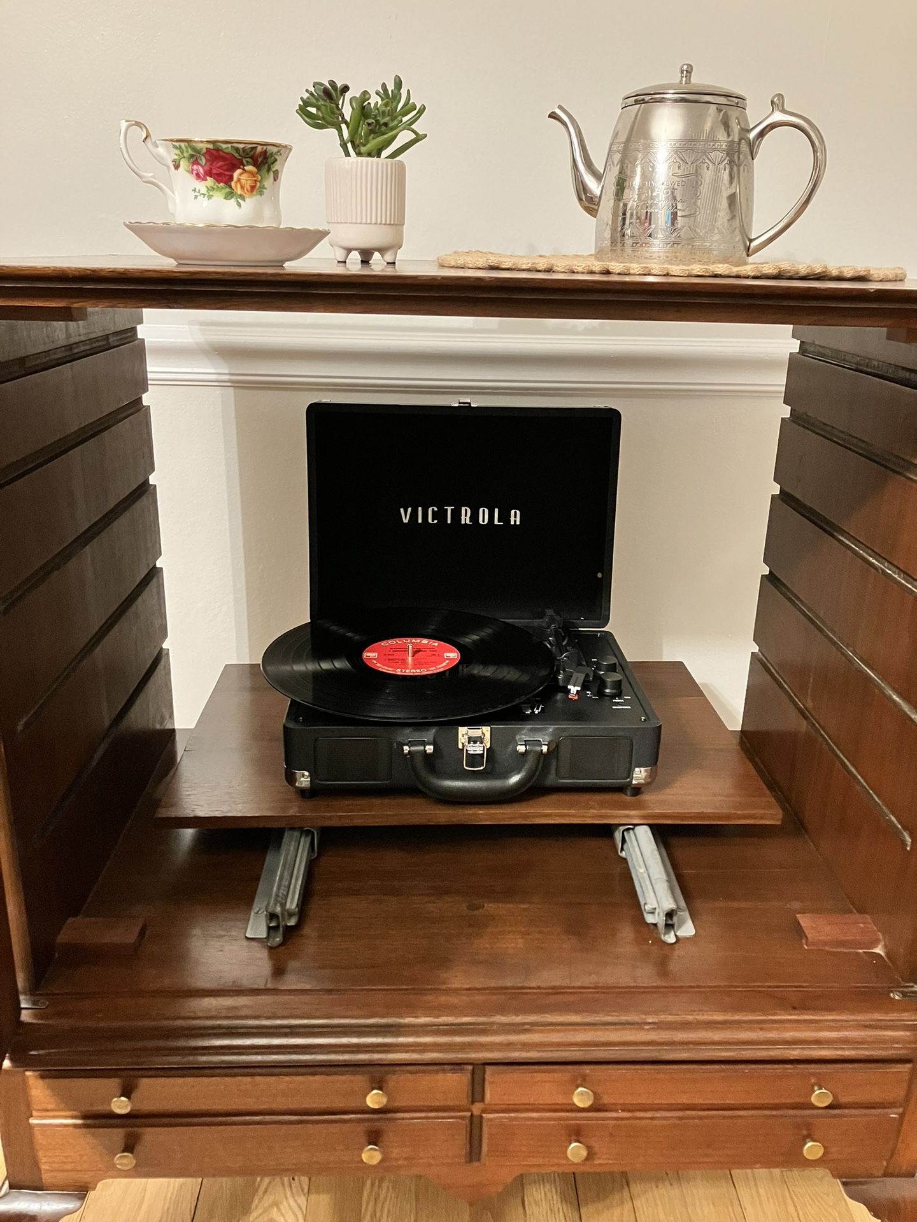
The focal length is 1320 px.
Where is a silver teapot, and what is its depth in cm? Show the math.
Location: (682, 176)
Opposite edges: (577, 196), (824, 149)
Span in pixels = sqrt((824 - 577)^2 + (196 - 149)^2) = 251 px
Real span: about 21.1 cm
Distance = focal length * real span / span in pixels = 1320 * 21.1 / 251 = 111.0 cm
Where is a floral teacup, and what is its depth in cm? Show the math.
Location: (215, 177)
Opposite edges: (121, 153), (279, 195)
Span in pixels = sqrt((279 - 121)^2 + (195 - 153)^2) = 163 px
Real span: about 12.5 cm
Distance = focal length * real span / span in pixels = 1320 * 12.5 / 163 = 101.2 cm
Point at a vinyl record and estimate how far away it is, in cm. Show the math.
Location: (409, 664)
Opposite edges: (262, 664), (553, 666)
Span in pixels = sqrt((553 - 262)^2 + (666 - 664)^2) = 291 px
Real span: about 29.1 cm
Distance = focal length * real span / span in pixels = 1320 * 29.1 / 291 = 132.0 cm
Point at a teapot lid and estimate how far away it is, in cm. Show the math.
Location: (685, 91)
Opposite edges: (626, 93), (744, 94)
Span in pixels = sqrt((744 - 626)^2 + (94 - 93)^2) = 118 px
Real span: about 9.8 cm
Distance = focal length * real span / span in pixels = 1320 * 9.8 / 118 = 109.6 cm
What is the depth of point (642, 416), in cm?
156.6
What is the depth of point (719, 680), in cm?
171.8
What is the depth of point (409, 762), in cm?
123.2
